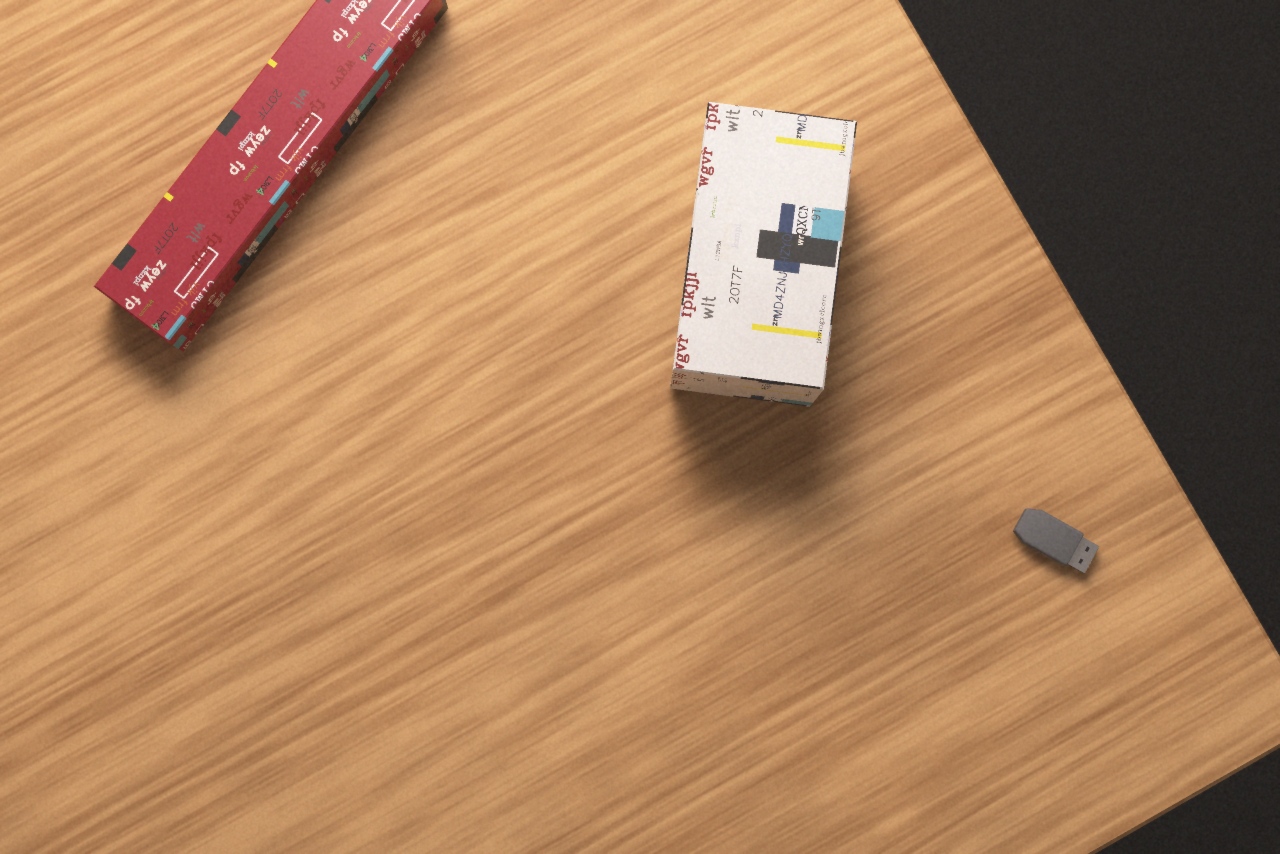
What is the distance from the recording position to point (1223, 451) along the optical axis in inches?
75.63

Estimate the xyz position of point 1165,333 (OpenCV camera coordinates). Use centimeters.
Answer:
(45.9, -8.2, 193.0)

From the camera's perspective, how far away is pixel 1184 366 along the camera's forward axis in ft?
6.32

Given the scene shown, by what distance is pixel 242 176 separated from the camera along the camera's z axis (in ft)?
3.22

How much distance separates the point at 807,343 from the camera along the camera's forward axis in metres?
0.93

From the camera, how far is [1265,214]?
1.94 m

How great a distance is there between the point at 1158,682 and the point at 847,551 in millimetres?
152

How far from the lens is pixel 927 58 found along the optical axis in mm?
1021

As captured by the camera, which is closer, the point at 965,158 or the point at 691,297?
the point at 691,297

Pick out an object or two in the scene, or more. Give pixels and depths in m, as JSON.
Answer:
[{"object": "plug", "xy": [1055, 539], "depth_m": 0.993}]

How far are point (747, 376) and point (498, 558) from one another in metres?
0.15

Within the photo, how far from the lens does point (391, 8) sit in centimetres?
98.7

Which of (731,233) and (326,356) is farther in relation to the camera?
(326,356)

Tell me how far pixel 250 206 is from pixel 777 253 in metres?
0.24

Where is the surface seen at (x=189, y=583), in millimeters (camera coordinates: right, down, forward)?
(-204, 71, 999)

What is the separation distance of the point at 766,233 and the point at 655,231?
91 millimetres

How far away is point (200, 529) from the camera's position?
1001 mm
